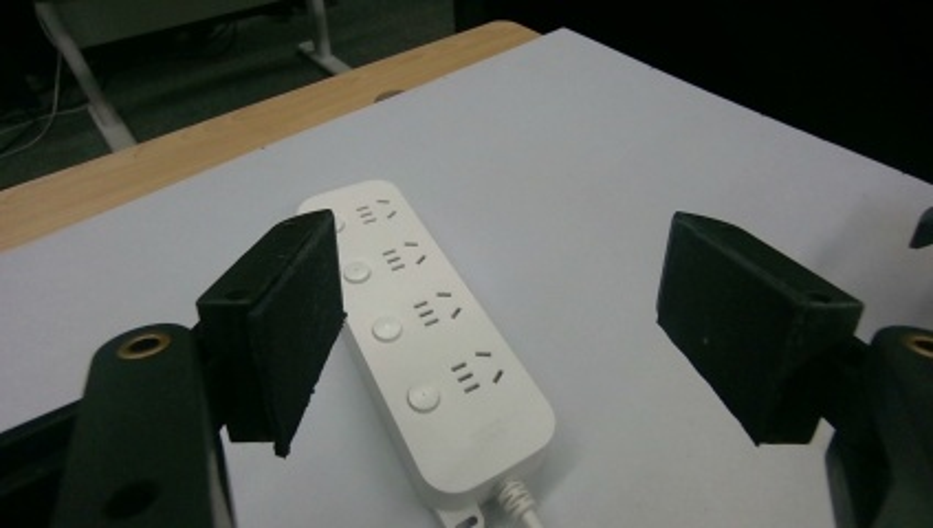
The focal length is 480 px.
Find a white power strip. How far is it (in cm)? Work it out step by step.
Position in the image: (425, 342)
Endpoints: (373, 385), (496, 330)
Span in the image = √((496 - 373)² + (385 - 330)²) = 135 px
Actual span ≈ 6.7 cm
Distance from the camera = focal length × actual span / span in the image = 480 × 6.7 / 135 = 23.8 cm
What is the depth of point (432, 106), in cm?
44.0
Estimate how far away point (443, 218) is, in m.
0.35
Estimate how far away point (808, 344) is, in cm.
7.3
